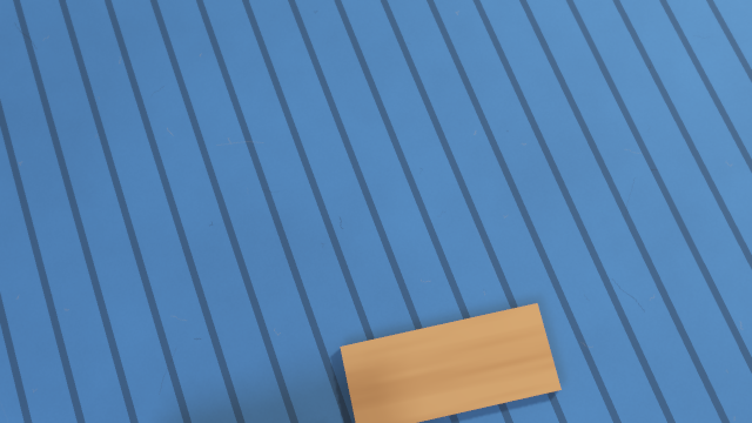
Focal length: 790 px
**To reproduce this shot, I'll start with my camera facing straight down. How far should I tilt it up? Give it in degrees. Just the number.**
16

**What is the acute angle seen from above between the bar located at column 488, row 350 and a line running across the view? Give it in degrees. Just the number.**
12

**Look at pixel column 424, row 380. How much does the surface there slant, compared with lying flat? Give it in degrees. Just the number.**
0

